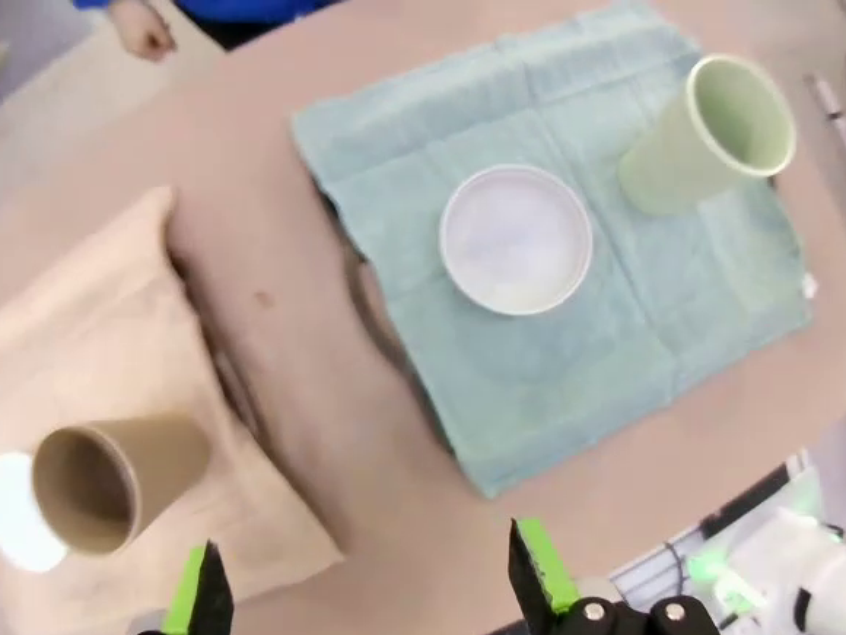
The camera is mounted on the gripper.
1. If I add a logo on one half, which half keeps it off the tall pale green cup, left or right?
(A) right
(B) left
(B)
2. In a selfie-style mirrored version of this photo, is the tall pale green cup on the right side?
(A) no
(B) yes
(A)
